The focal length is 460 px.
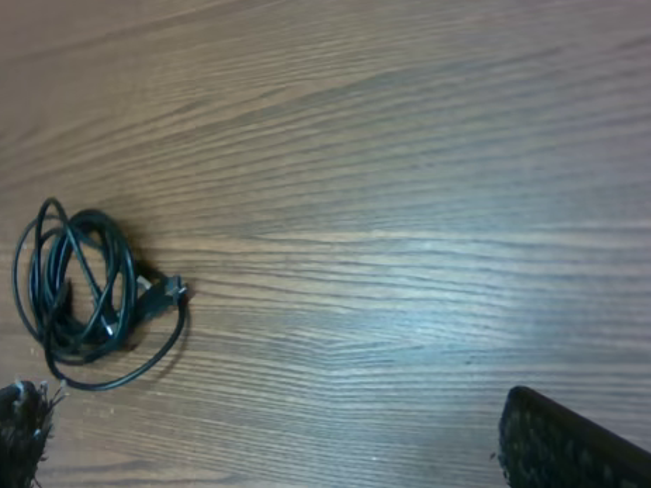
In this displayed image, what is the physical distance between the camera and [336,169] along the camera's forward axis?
328 millimetres

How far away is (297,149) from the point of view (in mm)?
340

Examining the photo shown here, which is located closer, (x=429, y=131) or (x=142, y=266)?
(x=429, y=131)

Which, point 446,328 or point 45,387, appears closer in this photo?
point 446,328

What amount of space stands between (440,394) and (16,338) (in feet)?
1.138

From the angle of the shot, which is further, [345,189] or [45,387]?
[45,387]

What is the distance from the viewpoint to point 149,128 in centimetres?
38.3

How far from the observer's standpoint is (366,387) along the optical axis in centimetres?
28.8

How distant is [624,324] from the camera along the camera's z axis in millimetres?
262

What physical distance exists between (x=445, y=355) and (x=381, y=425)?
0.187 feet

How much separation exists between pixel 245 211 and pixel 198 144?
77mm

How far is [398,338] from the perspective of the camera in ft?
0.952

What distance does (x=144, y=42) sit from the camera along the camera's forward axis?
410 millimetres

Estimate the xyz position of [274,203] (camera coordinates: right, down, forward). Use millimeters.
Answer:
(-38, -30, 334)

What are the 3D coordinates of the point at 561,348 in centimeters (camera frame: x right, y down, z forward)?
(13.1, 5.8, 26.6)

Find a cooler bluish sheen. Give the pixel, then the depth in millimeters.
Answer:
(400, 314), 293 millimeters

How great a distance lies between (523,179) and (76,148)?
14.65 inches

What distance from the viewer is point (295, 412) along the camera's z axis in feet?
0.966
